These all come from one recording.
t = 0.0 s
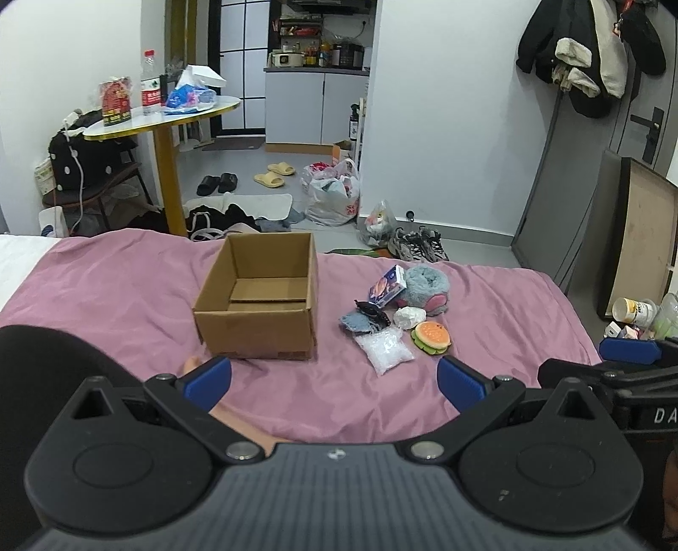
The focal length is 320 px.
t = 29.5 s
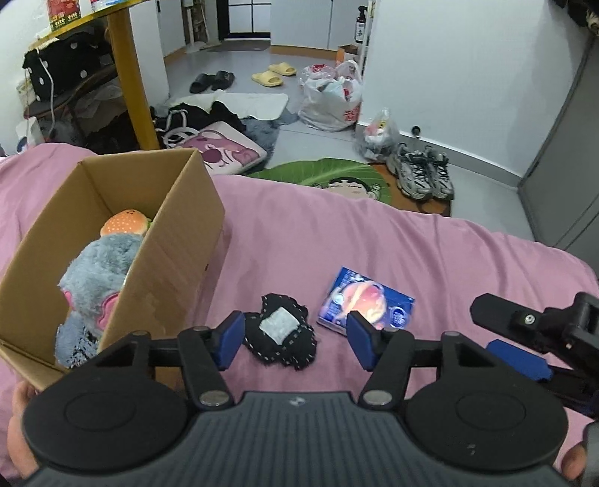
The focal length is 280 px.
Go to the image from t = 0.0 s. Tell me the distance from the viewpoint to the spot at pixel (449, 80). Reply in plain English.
The spot at pixel (449, 80) lies at roughly 109.8 centimeters from the camera.
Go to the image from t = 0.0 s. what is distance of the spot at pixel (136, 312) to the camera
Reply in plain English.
The camera sees the spot at pixel (136, 312) at a depth of 47.6 centimeters.
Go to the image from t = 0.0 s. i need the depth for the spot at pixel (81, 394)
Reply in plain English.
The spot at pixel (81, 394) has a depth from the camera of 6.7 centimeters.
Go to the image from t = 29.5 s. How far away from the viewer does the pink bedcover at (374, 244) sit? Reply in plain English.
The pink bedcover at (374, 244) sits 26.7 centimeters from the camera.
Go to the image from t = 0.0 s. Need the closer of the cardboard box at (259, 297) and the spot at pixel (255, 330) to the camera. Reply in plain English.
Between the cardboard box at (259, 297) and the spot at pixel (255, 330), the one that comes first in depth is the spot at pixel (255, 330).
